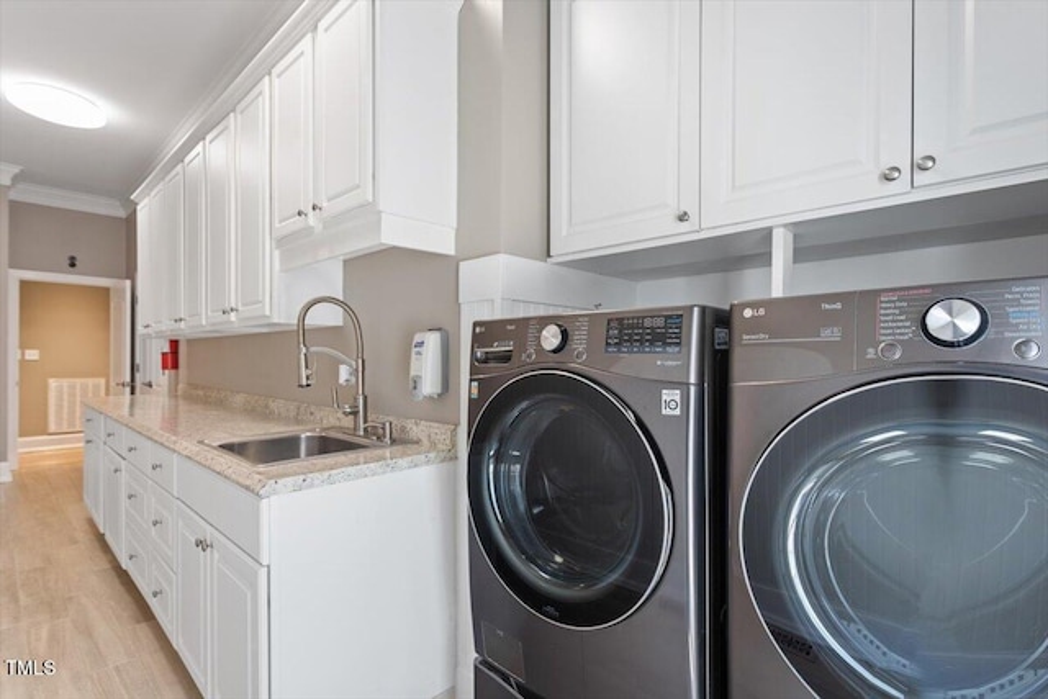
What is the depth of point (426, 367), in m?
1.776
